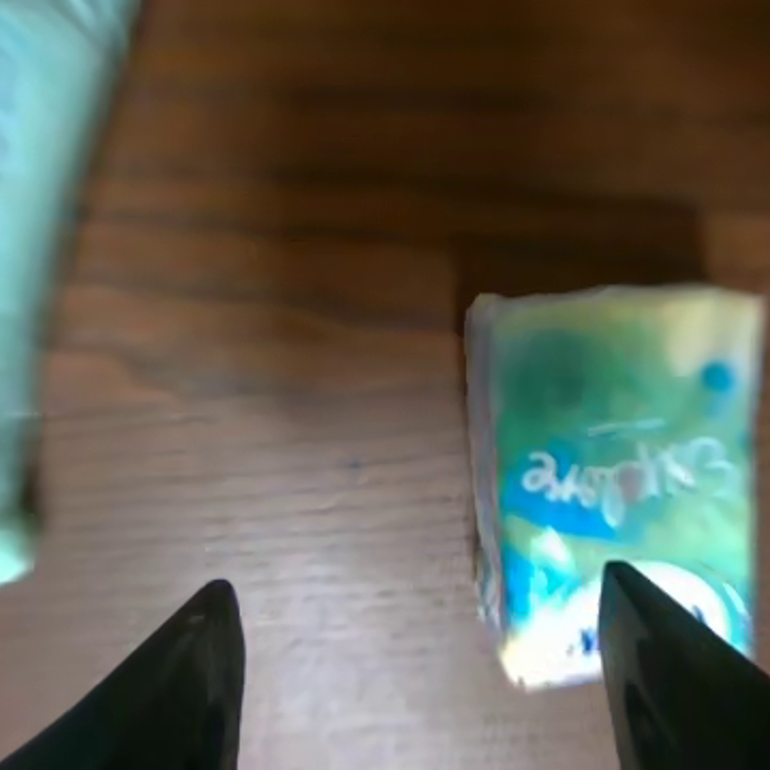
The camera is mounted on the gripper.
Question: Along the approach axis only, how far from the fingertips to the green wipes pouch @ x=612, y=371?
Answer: Still 4.2 cm.

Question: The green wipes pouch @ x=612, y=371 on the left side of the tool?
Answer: no

